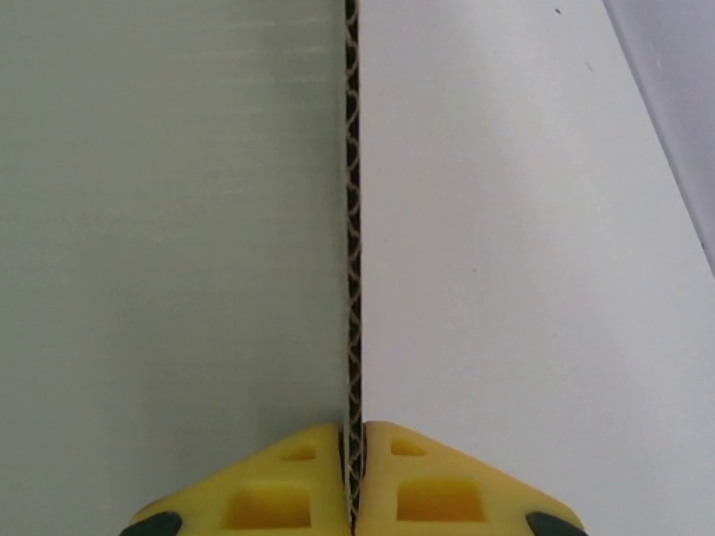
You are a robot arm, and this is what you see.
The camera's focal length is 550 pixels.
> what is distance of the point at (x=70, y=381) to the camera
It's 4.8 in away.
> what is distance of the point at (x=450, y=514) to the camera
It's 2.9 in away.
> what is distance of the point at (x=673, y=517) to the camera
It's 13.3 in away.
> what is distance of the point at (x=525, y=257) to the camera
It's 12.5 in away.
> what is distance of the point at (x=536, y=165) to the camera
It's 13.2 in away.
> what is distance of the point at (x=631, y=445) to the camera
It's 13.0 in away.
